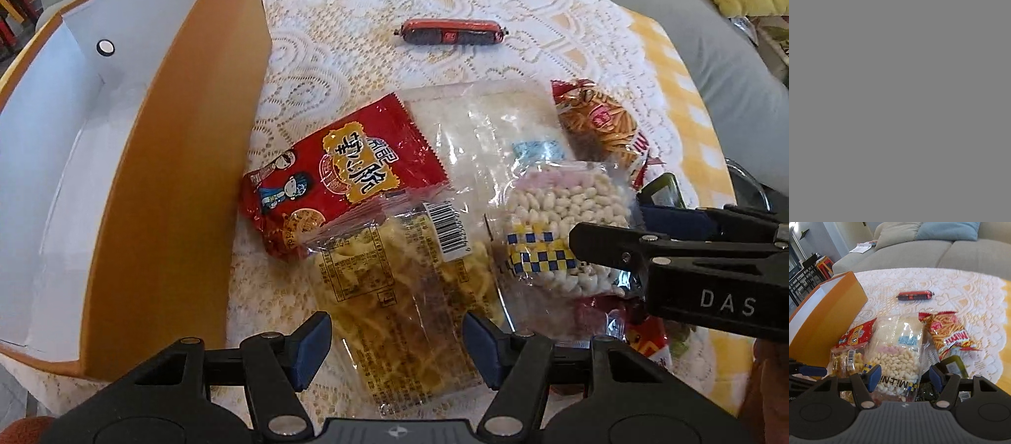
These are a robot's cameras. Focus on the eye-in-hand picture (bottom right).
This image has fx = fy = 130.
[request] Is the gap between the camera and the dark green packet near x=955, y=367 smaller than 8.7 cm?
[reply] No
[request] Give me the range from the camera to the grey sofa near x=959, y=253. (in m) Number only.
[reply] 0.459
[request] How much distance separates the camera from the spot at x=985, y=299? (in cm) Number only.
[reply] 25.2
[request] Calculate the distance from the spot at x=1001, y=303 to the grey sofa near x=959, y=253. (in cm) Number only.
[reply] 37.9
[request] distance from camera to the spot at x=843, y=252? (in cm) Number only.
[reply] 199.2
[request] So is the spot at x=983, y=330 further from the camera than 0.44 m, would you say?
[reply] No
